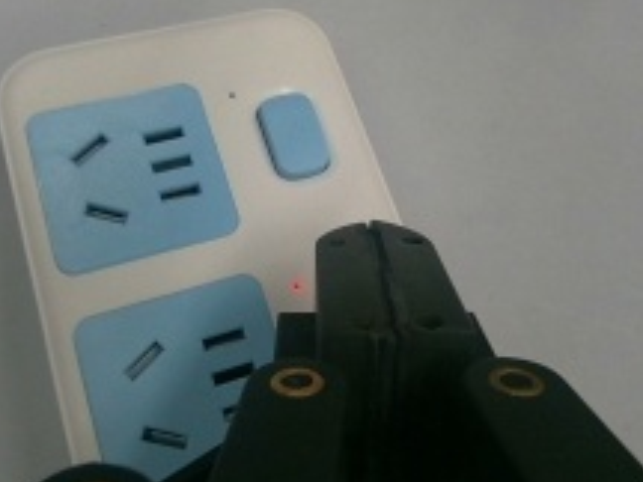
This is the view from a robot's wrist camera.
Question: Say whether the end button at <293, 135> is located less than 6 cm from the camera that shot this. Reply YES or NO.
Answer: NO.

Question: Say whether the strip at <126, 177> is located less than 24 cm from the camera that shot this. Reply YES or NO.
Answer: YES.

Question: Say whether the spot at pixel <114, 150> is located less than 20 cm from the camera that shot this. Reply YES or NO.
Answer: YES.

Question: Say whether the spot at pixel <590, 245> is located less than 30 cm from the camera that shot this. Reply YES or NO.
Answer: YES.

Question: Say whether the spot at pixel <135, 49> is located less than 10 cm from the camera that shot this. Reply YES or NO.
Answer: NO.

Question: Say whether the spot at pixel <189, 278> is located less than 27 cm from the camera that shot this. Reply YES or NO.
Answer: YES.

